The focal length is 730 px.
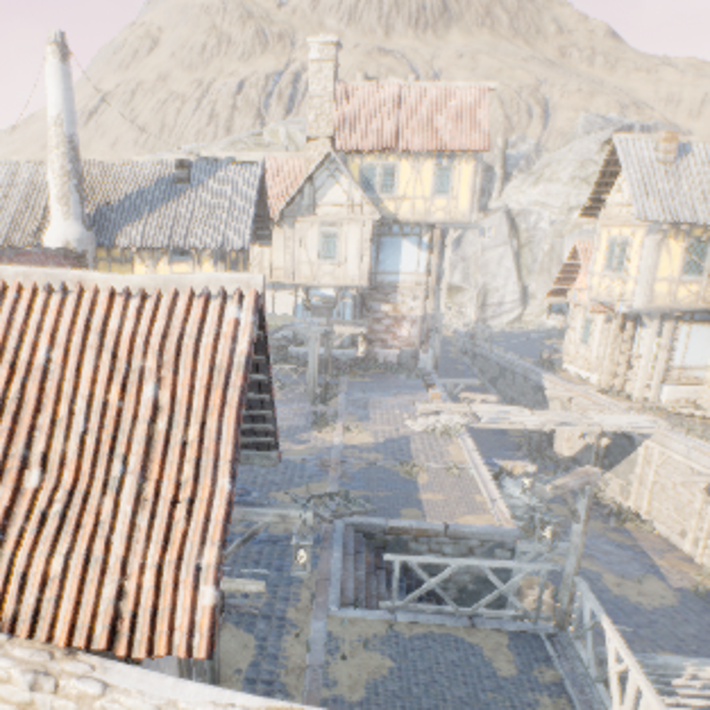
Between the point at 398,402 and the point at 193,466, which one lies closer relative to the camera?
the point at 193,466

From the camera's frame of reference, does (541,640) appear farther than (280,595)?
No

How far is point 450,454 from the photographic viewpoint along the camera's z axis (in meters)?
23.2

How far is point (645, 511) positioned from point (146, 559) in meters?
24.7

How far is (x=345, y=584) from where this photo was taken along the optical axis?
1419 cm

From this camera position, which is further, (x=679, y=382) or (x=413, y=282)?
(x=413, y=282)

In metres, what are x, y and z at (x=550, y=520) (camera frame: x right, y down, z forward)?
(2.92, 2.57, 11.26)

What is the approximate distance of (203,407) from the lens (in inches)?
293

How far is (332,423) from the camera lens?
2557cm

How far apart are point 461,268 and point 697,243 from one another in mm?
43811

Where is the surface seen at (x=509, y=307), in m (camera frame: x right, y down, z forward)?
(13.63, -3.71, 71.31)

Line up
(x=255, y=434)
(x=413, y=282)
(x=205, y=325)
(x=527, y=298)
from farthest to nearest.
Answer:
(x=527, y=298) > (x=413, y=282) > (x=255, y=434) > (x=205, y=325)

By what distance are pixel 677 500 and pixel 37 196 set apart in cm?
2503

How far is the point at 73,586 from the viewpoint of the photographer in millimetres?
6220

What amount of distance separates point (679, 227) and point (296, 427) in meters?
15.6

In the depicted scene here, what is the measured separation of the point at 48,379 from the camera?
7639 millimetres

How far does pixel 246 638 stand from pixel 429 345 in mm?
29848

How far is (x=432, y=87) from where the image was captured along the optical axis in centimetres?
3761

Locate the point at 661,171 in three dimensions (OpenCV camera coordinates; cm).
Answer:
(1092, -630, 3037)

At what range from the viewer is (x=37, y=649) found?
225 inches

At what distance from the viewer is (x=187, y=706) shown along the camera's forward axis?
5.29 meters

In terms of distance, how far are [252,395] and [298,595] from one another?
16.3ft

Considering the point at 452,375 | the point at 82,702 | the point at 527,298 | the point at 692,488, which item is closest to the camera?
the point at 82,702
